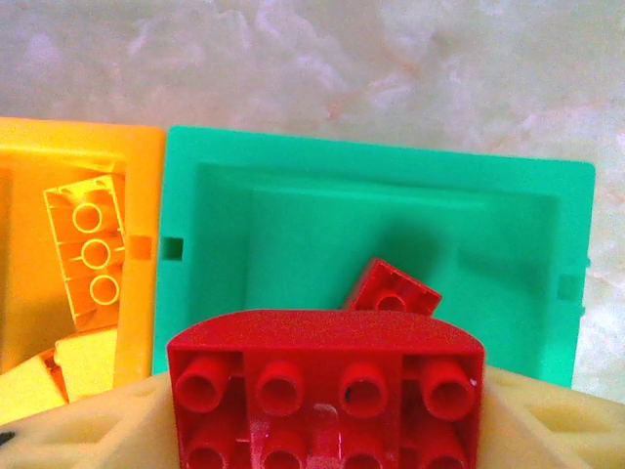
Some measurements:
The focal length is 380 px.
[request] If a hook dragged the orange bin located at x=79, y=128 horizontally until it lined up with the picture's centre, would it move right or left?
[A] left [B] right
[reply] B
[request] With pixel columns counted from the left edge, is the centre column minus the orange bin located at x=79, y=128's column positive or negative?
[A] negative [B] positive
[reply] B
